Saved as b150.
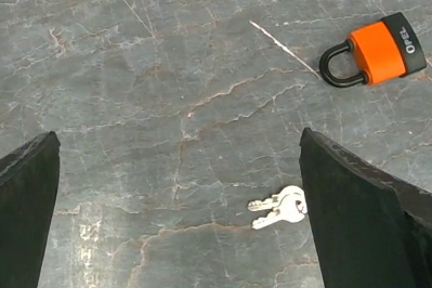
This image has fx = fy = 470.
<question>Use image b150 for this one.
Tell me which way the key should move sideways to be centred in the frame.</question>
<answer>left</answer>
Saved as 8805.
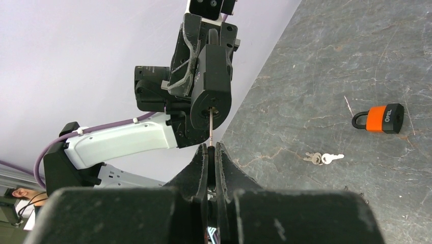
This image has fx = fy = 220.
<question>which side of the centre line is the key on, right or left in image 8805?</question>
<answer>right</answer>
